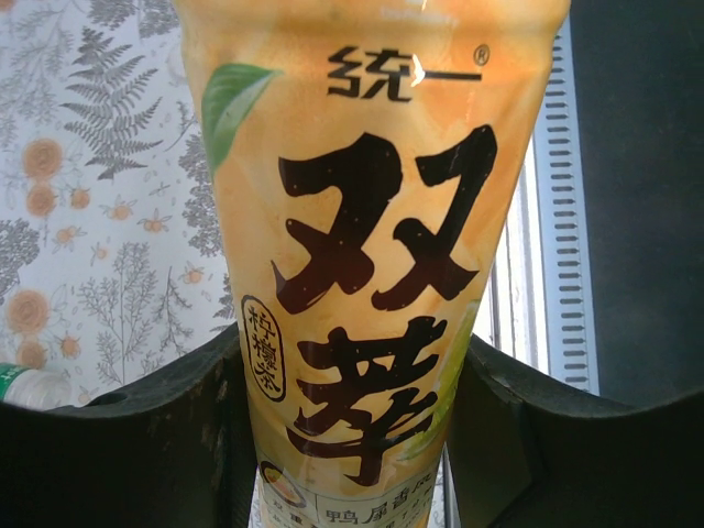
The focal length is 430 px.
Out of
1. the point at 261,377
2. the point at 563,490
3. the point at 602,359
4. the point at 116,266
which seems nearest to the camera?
the point at 563,490

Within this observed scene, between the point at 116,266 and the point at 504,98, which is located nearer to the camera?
the point at 504,98

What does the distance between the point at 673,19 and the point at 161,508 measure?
0.528 meters

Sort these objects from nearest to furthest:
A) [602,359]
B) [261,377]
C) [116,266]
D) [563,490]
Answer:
[563,490] → [261,377] → [602,359] → [116,266]

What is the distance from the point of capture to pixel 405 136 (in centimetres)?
6.5

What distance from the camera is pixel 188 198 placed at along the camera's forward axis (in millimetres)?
401

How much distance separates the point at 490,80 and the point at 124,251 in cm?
40.6

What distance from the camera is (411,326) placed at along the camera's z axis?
0.080 metres

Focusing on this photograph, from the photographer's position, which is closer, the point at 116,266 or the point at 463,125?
the point at 463,125

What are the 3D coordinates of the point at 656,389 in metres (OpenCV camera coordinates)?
(0.262, 0.106, 0.362)

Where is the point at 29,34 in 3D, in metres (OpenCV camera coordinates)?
(-0.317, -0.229, 0.426)

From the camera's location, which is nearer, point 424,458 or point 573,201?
point 424,458

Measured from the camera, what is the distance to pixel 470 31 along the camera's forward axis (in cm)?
6.0

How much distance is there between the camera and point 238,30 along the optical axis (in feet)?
0.201

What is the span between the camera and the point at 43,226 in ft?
1.334

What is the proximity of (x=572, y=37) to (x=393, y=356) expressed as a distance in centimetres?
43.4

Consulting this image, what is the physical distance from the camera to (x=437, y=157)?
0.068 meters

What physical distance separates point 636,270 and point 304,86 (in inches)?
15.87

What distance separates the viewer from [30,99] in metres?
0.419

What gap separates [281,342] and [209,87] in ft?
0.153

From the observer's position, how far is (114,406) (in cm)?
6.8

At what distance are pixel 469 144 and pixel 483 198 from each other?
11 millimetres

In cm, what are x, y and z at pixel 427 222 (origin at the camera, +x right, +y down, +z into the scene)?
(1.3, -0.7, 7.2)
